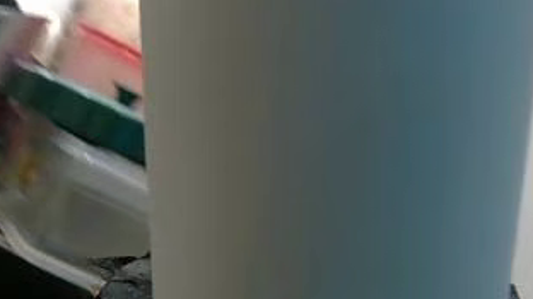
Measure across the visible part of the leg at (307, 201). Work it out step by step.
True span ≈ 3.1 cm
Edge pixels: (152, 201), (520, 201)
Span in pixels = 520 − 152 = 368 px
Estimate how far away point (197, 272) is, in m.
0.056
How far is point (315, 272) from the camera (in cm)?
5.3
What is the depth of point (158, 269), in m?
0.060
